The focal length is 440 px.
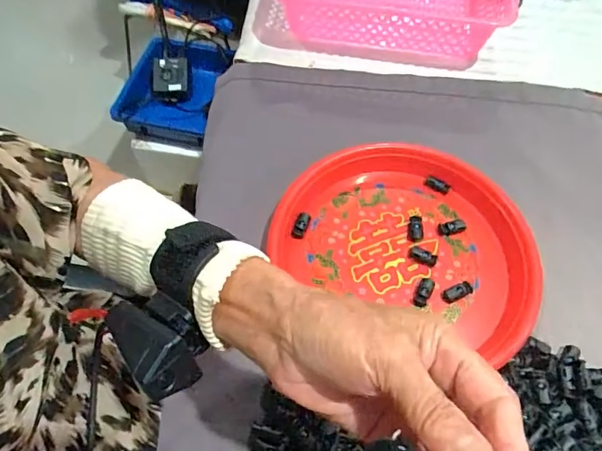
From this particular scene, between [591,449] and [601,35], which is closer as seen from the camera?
[591,449]

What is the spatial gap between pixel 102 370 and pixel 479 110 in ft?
1.642

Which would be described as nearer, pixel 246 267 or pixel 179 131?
pixel 246 267

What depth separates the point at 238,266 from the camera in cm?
24.2

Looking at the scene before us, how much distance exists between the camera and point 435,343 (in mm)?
198

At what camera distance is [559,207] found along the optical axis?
494mm

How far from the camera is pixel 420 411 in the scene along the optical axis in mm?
174

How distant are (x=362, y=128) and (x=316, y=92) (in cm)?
7.9

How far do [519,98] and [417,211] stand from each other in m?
0.218

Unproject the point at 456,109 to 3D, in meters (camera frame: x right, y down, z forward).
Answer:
(0.195, -0.145, 0.552)

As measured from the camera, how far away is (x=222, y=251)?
0.253 metres

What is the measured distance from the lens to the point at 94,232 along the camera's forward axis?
0.953ft

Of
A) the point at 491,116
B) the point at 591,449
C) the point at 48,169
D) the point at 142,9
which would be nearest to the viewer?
the point at 48,169

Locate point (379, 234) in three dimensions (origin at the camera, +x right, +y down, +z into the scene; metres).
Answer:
(0.083, 0.009, 0.466)

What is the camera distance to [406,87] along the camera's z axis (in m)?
0.574

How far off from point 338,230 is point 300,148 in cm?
15.1

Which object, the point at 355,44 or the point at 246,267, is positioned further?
the point at 355,44

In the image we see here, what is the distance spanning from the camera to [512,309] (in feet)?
1.377

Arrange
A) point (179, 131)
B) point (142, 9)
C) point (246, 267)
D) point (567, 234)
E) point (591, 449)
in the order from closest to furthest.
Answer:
point (246, 267) < point (591, 449) < point (567, 234) < point (179, 131) < point (142, 9)

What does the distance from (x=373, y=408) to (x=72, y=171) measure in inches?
9.61

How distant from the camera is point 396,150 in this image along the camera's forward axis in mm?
495

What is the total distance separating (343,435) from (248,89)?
413mm

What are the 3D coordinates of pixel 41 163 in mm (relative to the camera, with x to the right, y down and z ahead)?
(-165, -39, 280)
